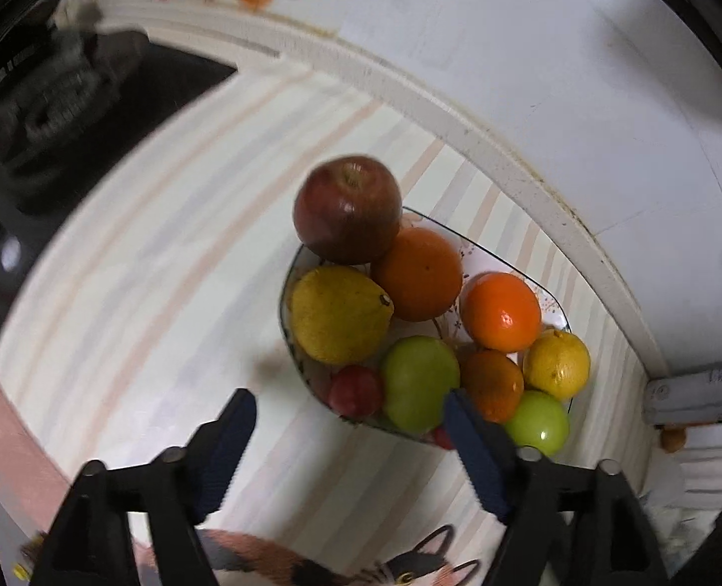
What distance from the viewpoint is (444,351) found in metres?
0.175

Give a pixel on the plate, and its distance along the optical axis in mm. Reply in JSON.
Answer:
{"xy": [549, 306], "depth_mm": 255}

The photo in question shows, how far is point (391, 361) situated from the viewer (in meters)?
0.173

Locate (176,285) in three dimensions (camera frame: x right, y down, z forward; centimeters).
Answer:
(-13.1, -0.7, 19.1)

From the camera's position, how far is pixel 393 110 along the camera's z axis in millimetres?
297

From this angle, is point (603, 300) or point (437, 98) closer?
point (437, 98)

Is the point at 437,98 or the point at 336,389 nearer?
the point at 336,389

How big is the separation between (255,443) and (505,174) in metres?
0.344

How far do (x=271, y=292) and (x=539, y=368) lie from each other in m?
0.213

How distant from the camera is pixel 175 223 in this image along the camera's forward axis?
20.2cm

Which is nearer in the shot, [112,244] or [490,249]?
[112,244]

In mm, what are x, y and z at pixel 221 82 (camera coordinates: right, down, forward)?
(-146, -231, 249)

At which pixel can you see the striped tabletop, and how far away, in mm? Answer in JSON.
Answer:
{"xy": [147, 280], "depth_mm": 185}

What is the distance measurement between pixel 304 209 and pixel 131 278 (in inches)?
5.71

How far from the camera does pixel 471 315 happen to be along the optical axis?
214 millimetres

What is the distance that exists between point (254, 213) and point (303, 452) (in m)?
0.180

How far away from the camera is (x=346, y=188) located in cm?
15.2

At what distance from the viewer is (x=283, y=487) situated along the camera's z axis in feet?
0.576

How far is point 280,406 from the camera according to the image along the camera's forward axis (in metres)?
0.192

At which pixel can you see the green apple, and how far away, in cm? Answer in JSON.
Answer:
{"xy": [419, 390], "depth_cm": 16.5}

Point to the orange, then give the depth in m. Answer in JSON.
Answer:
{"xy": [500, 311], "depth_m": 0.199}

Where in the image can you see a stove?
(62,115)
